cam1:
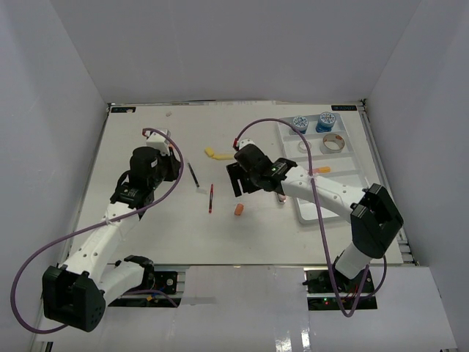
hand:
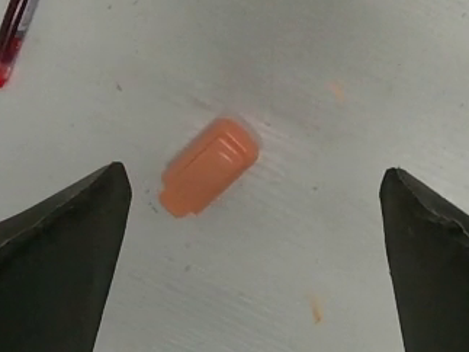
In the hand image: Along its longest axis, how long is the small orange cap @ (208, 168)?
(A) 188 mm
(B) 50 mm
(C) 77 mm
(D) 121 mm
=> B
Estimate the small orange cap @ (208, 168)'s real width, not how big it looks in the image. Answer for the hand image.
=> 26 mm.
